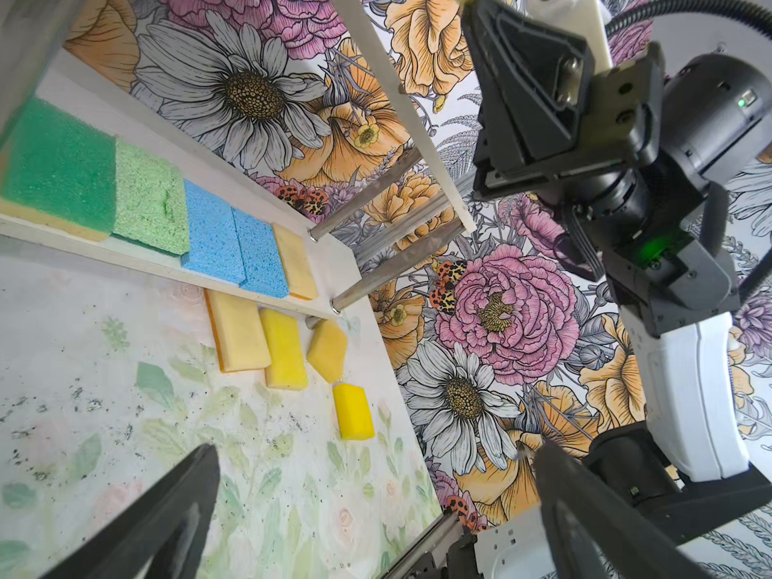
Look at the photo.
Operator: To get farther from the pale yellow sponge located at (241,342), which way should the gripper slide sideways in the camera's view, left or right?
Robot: right
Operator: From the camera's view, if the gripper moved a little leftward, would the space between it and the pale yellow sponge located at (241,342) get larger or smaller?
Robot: smaller
